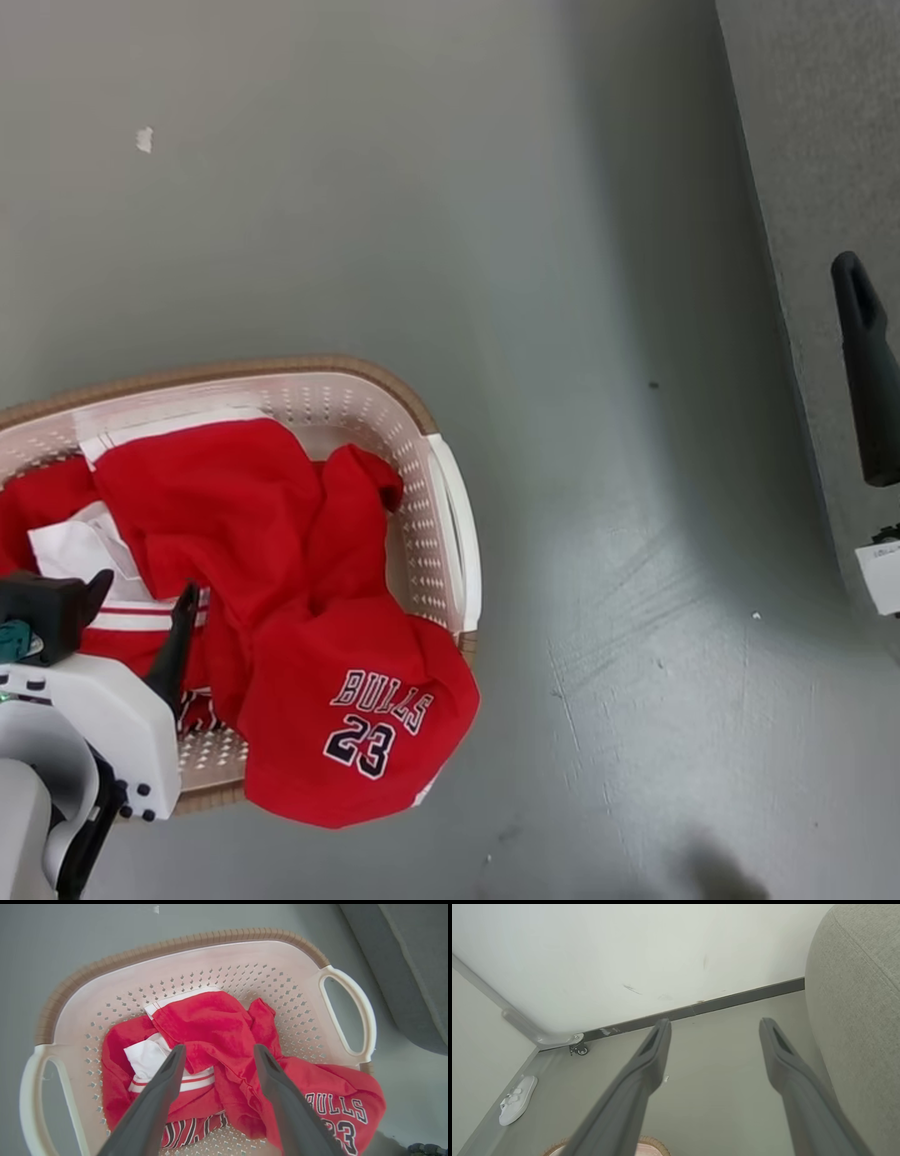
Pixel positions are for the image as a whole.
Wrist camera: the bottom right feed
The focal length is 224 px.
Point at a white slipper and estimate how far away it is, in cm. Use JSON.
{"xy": [517, 1100], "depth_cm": 73.6}
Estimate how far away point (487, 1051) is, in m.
0.689
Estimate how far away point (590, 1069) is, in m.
0.772
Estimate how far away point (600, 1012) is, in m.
0.788
